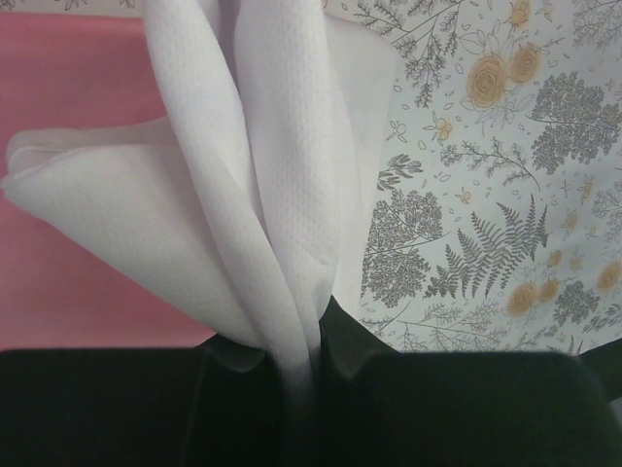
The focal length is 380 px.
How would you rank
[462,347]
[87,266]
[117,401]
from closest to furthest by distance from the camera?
[117,401] < [87,266] < [462,347]

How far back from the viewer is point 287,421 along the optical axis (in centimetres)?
9.6

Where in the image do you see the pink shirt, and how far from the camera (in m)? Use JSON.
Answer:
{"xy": [83, 73], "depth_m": 0.196}

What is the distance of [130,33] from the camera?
0.199 metres

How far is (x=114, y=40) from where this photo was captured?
0.196 meters

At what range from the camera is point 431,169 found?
31.0 centimetres

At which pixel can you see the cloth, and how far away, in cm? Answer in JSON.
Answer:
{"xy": [252, 196], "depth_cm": 9.7}

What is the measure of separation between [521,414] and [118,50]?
23.3cm

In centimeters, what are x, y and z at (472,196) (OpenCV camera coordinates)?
(15.0, -3.6, 33.5)

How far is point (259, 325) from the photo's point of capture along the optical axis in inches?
3.52

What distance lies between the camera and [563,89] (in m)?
0.334

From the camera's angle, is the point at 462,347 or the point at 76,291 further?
the point at 462,347

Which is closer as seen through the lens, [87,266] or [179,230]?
[179,230]

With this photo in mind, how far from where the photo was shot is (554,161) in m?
0.359

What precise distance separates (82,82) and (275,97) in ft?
0.521

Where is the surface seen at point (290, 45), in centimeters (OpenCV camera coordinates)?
(-0.3, -4.4, 8.8)

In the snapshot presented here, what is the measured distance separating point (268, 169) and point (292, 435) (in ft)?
0.223

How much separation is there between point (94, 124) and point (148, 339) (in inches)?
5.53

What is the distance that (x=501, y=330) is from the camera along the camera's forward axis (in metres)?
0.414
